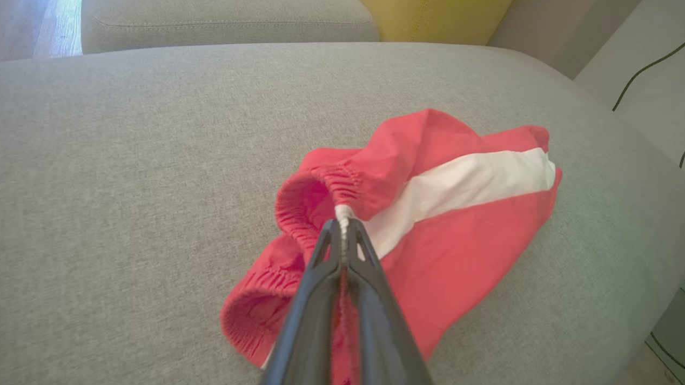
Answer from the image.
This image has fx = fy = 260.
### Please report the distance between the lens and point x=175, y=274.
14.5cm.

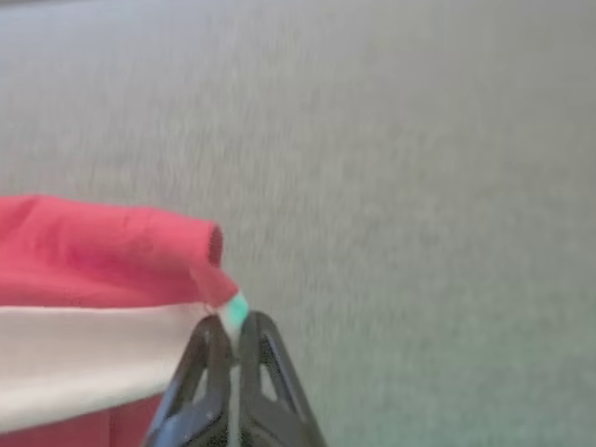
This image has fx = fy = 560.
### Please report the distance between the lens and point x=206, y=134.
21.3cm.

